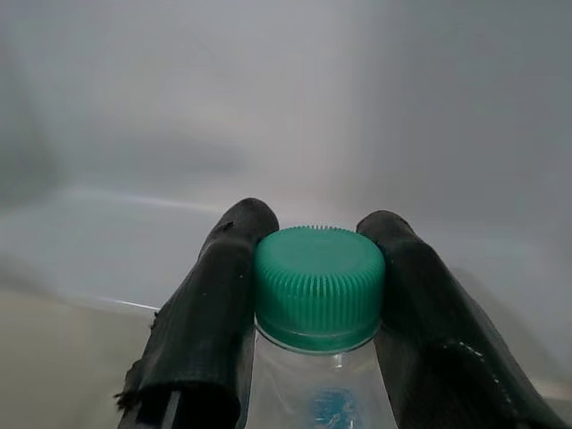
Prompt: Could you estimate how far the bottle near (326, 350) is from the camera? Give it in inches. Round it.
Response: About 3 inches

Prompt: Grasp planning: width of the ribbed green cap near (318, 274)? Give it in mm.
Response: About 25 millimetres

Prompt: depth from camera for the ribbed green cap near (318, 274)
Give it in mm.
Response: About 71 millimetres

